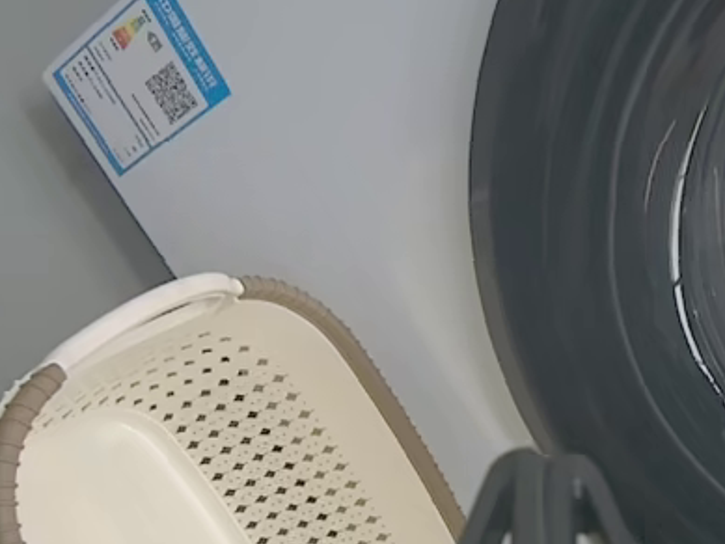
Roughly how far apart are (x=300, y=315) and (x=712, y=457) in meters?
0.203

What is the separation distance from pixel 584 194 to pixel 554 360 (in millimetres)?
79

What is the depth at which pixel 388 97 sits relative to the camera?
15.84 inches

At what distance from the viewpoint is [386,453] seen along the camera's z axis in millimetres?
460

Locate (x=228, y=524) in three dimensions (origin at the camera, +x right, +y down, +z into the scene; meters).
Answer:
(-0.069, 0.135, 0.501)

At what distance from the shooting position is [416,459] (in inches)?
18.02

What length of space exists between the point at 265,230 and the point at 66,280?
4.40 inches

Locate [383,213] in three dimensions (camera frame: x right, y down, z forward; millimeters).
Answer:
(11, -26, 434)

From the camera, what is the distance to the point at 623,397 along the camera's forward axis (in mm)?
392

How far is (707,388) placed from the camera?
1.268ft

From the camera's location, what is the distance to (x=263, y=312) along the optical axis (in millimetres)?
454

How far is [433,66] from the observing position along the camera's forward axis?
385 mm

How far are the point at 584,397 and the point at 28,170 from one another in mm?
309

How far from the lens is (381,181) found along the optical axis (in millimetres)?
425

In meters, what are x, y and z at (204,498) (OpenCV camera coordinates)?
(-0.081, 0.120, 0.499)

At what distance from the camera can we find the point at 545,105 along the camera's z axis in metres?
0.336

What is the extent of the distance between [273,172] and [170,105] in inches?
2.22
